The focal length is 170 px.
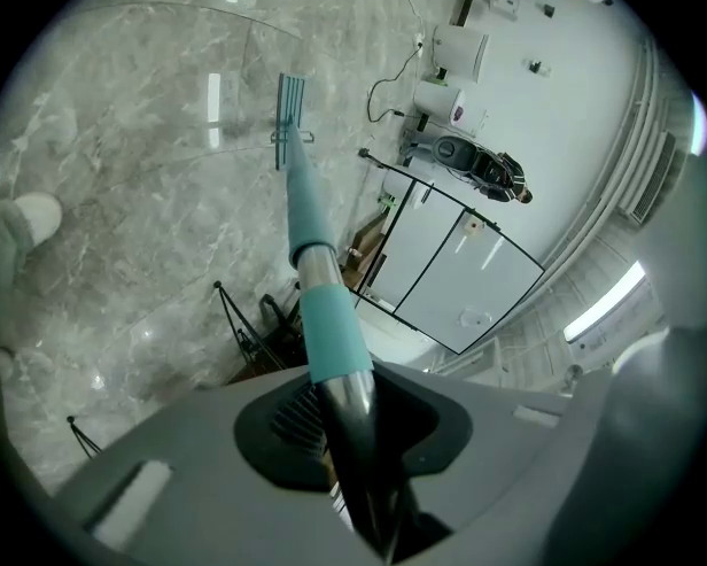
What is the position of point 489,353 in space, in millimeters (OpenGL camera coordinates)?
(2386, -1230, -2485)

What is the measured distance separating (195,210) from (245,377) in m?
1.35

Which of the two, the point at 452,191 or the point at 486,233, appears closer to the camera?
the point at 486,233

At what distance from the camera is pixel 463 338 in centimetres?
169.2

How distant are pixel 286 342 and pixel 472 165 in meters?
2.56

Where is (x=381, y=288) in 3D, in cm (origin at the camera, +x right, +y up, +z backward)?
(56.5, -11.6, -344.9)

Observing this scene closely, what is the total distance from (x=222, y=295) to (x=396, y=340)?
446.5 cm

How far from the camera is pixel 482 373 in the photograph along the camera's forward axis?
2.39 m

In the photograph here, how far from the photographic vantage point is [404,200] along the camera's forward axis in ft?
4.46

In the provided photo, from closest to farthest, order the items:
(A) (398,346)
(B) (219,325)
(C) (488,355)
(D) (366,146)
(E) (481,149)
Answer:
1. (B) (219,325)
2. (D) (366,146)
3. (E) (481,149)
4. (C) (488,355)
5. (A) (398,346)

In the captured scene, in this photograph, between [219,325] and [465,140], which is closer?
[219,325]

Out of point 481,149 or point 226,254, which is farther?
point 481,149

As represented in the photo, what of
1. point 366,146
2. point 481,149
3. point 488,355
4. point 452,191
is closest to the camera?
point 366,146

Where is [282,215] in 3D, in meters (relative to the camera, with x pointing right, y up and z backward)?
(-0.359, 0.347, -0.810)

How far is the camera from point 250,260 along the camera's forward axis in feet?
2.54

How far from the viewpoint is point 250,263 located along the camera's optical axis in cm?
78.7

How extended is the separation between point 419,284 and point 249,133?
1686mm

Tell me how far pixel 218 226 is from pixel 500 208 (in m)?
3.07

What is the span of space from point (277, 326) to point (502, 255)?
206.6cm

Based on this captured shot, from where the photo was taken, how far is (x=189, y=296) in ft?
1.75

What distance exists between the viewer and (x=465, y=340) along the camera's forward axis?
5.542 feet

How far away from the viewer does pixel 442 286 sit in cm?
157.5

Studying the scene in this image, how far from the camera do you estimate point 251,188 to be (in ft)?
1.83
